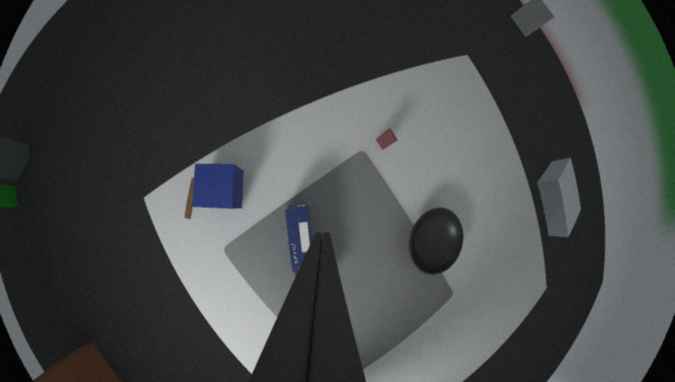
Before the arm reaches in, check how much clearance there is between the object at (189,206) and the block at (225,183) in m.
0.020
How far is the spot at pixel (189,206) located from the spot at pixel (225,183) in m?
0.101
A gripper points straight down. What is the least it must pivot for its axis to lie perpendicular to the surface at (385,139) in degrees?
90
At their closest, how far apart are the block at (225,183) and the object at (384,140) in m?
0.219
